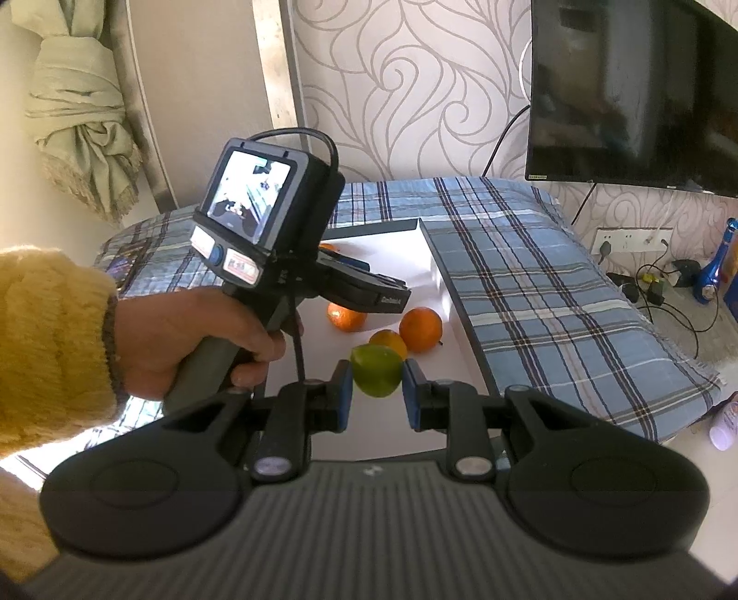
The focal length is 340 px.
Quick one: depth of point (151, 48)? A rough figure will do.
=> 476 mm
Which is farther away in this picture, the green lime seen at (376, 376) or the oranges seen at (420, 330)?
=> The oranges
From the camera, how far is point (645, 335)? A rough figure will do.
=> 288 mm
How far is the green lime seen at (376, 376) to point (321, 492)? A rough figure will do.
=> 90 mm
Judging from the image, how far is the oranges seen at (420, 330) from point (242, 175)? A rough figure will do.
=> 190 mm
closer one? point (210, 501) / point (242, 175)
=> Point (210, 501)
Check: point (321, 492) nearer than 30 mm to camera?
=> No
